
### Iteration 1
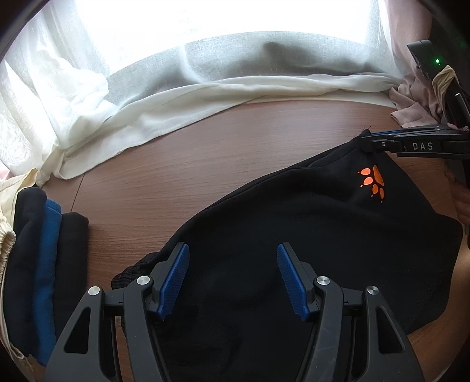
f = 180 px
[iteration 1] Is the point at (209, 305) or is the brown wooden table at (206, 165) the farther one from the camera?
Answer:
the brown wooden table at (206, 165)

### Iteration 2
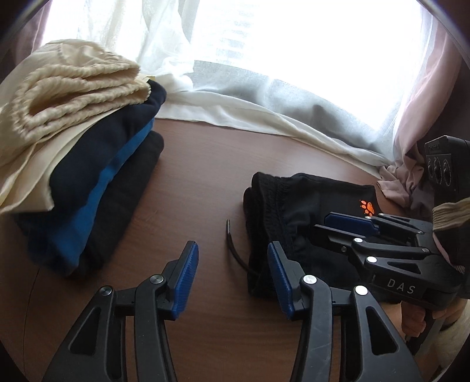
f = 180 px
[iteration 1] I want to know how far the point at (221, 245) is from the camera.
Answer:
around 15.0 centimetres
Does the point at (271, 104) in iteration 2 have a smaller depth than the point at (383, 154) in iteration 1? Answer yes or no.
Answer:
no

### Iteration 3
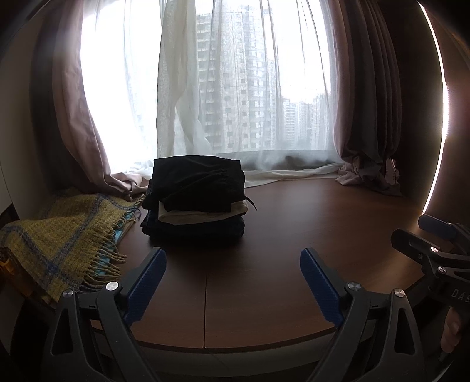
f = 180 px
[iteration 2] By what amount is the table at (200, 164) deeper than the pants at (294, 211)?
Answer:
around 6.7 centimetres
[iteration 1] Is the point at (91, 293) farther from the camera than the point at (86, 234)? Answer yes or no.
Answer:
no
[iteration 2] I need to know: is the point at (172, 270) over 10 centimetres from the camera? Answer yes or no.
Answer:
no
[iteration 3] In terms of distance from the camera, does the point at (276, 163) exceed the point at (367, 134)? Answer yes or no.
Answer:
yes
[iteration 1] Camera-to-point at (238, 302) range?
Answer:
around 13.1 centimetres
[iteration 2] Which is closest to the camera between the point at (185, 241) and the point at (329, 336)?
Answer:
the point at (329, 336)
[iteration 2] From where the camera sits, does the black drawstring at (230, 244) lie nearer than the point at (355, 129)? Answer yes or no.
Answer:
yes
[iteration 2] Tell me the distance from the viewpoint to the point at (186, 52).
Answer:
around 31.6 centimetres
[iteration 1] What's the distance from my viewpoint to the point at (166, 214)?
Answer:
around 17.5 centimetres
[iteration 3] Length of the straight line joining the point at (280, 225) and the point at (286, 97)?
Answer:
around 53.4 centimetres
